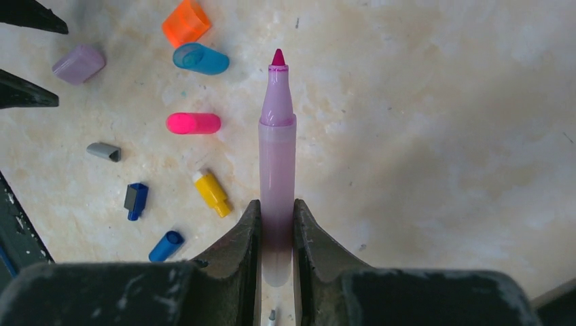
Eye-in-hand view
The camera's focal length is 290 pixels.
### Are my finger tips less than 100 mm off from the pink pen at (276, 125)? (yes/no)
Yes

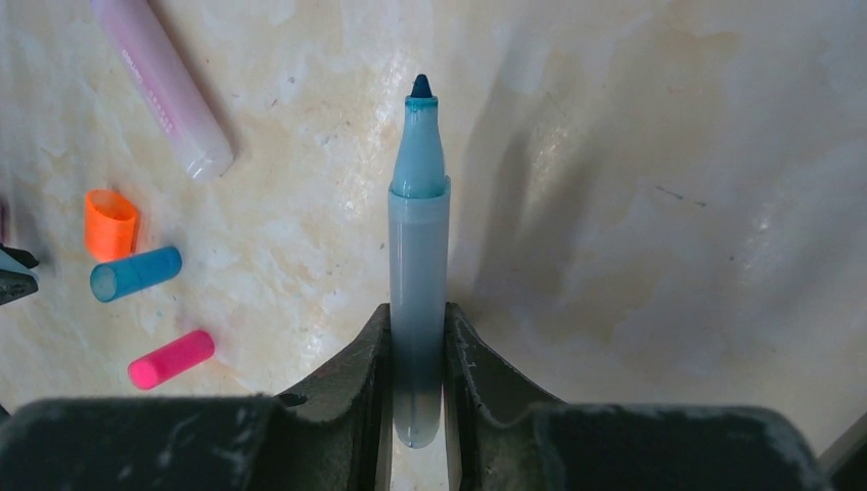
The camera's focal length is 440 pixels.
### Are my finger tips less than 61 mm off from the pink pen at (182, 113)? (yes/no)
No

